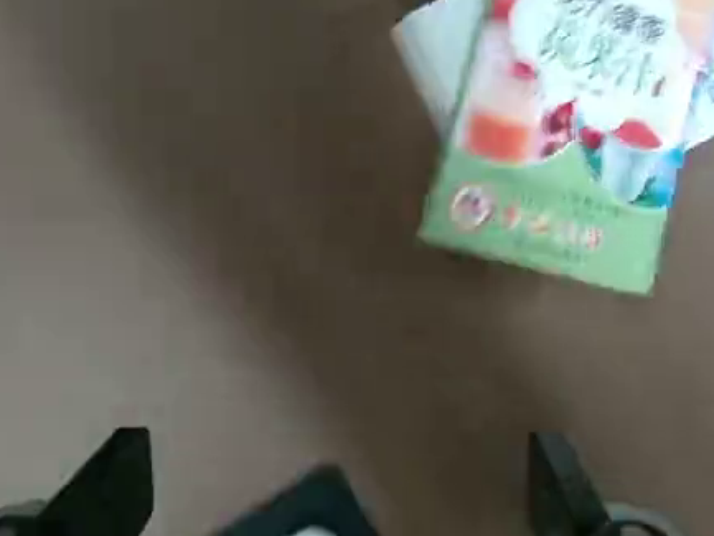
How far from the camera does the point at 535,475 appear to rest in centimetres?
13.5

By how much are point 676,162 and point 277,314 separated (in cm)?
30.5

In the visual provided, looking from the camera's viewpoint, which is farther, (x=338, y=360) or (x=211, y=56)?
(x=338, y=360)

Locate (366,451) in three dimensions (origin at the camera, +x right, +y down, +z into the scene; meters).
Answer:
(0.008, 0.135, 0.480)

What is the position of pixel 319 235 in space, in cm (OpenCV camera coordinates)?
(-2.6, -2.3, 44.1)

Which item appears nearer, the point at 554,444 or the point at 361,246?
the point at 554,444

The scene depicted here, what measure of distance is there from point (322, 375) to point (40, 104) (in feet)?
0.826

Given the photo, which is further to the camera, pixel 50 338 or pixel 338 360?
pixel 338 360

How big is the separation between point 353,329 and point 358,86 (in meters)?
0.169

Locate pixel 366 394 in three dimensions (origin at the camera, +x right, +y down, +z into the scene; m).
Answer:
(0.008, 0.092, 0.472)

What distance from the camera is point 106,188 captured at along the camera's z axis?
39.9cm

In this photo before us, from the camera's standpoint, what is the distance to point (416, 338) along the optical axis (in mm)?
475

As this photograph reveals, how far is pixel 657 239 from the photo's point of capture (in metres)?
0.455

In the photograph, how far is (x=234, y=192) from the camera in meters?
0.420

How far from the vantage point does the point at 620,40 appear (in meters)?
0.422

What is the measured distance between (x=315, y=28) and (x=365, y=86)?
50 mm

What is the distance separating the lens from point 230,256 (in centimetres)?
42.8

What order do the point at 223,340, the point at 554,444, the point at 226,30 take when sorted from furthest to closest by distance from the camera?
the point at 223,340 > the point at 226,30 > the point at 554,444

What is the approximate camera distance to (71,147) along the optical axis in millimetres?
390

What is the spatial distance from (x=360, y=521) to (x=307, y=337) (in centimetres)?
14.9

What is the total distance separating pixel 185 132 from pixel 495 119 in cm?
19.9

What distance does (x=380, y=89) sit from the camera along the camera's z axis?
17.05 inches

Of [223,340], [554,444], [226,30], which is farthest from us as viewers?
[223,340]
